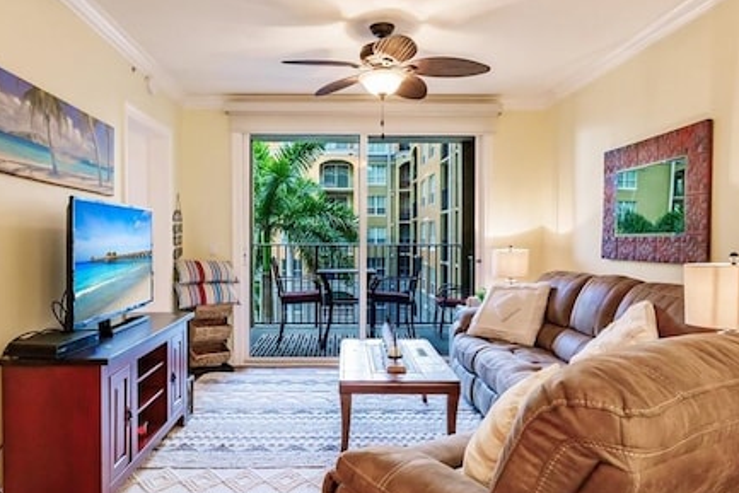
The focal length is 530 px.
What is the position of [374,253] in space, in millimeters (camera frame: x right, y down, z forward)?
(34, 72, 5455)

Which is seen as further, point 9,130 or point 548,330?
point 548,330

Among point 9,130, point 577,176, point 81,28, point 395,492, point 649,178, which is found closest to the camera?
point 395,492

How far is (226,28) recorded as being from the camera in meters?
3.24

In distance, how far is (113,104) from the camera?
3.29 meters

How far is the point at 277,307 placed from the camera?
5.58 meters

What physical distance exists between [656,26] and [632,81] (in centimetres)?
46

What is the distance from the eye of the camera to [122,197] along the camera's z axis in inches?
135

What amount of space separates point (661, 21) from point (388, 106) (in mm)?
2193

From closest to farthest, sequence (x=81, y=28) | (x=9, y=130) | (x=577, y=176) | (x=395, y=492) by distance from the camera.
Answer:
(x=395, y=492), (x=9, y=130), (x=81, y=28), (x=577, y=176)

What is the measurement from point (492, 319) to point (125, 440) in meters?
2.65

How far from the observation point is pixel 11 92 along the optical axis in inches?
83.4

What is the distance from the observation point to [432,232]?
20.8 ft

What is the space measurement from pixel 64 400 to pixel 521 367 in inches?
94.0

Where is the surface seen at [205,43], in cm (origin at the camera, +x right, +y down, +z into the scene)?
(-112, -138, 349)

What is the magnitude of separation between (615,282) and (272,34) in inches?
107

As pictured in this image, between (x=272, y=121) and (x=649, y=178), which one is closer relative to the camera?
(x=649, y=178)

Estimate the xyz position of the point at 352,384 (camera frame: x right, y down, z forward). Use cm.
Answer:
(-10, 74, 279)

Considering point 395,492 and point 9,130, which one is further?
point 9,130

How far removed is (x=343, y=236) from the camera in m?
5.41

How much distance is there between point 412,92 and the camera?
3471mm

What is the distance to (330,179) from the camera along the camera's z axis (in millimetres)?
5390

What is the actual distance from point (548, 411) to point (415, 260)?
4.94 m
